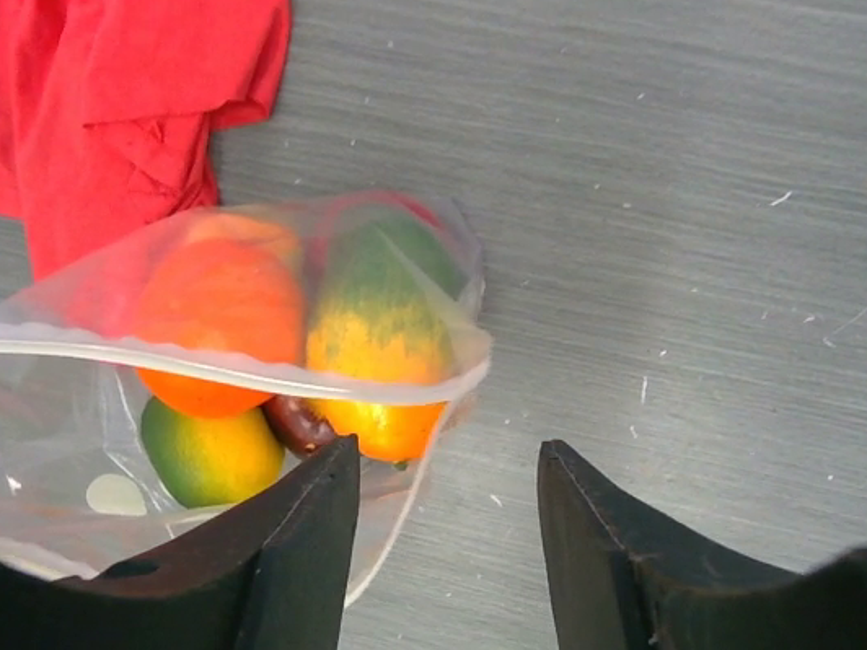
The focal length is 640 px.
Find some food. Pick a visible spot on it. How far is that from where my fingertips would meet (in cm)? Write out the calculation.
Where the fingertips would meet: pixel (446, 450), depth: about 14.9 cm
Food: pixel (209, 460), depth: about 29.7 cm
Ahead = object depth - fingertip depth = 29.7 - 14.9 = 14.8 cm
Right of the fingertips: about -11.3 cm
Down from the fingertips: about 2.2 cm
Straight-line distance = sqrt(ahead^2 + right^2 + down^2) = sqrt(14.8^2 + (-11.3)^2 + 2.2^2) = 18.8 cm
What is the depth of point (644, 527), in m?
0.090
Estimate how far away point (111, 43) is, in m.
0.369
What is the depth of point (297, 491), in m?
0.106
